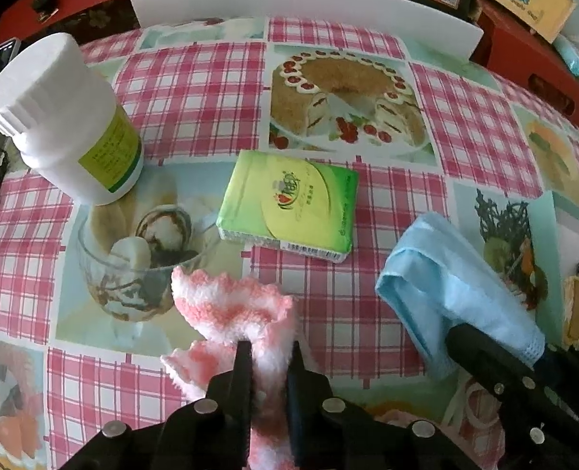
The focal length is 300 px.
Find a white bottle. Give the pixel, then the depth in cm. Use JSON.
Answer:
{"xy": [64, 114], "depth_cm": 8.9}

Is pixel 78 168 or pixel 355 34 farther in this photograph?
pixel 355 34

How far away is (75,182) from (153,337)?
92mm

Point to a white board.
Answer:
(304,9)

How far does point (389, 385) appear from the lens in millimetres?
131

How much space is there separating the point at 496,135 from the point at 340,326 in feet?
0.73

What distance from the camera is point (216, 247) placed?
153 mm

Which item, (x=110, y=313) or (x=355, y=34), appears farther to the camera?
(x=355, y=34)

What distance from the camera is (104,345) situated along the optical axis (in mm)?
128

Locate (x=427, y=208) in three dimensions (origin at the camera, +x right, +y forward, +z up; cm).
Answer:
(8.7, 17.0, 1.9)

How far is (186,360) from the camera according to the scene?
118 millimetres

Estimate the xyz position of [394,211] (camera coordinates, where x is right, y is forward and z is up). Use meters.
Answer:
(0.062, 0.168, 0.015)

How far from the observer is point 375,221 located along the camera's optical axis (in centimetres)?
16.4

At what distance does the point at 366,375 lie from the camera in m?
0.13

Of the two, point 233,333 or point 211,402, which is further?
point 233,333

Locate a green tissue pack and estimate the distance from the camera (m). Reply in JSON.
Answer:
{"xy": [289, 205], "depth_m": 0.138}

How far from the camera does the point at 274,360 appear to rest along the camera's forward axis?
0.315ft

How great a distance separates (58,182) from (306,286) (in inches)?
5.67

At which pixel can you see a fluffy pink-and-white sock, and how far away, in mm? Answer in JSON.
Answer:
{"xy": [237, 305], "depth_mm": 116}

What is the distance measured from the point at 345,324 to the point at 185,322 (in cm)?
8.1

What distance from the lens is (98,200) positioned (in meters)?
0.15
